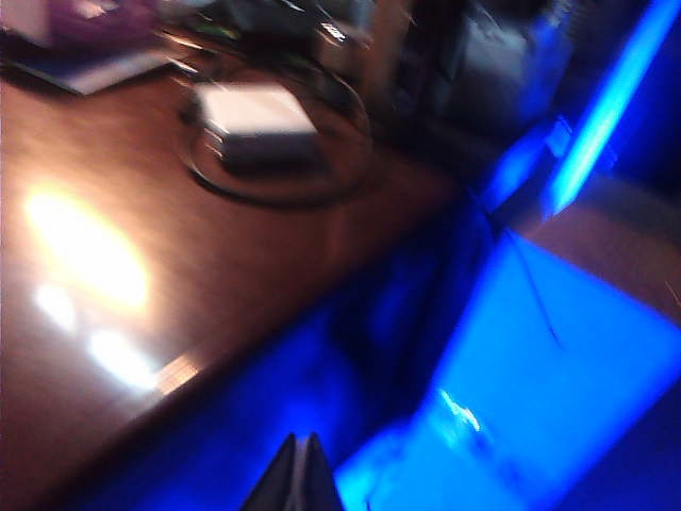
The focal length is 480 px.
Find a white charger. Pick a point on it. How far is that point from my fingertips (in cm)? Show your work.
Where the fingertips would meet: at (301, 442), depth ≈ 9.6 cm
White charger: at (256, 122), depth ≈ 38.4 cm
Forward = object depth - fingertip depth = 38.4 - 9.6 = 28.8 cm
Right of the fingertips ≈ -6.2 cm
Down from the fingertips ≈ -14.1 cm
Total distance = √(forward² + right² + down²) = √(28.8² + (-6.2)² + (-14.1)²) = 32.7 cm
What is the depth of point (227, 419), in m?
0.247
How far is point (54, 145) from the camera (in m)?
0.364
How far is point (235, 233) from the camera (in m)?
0.316
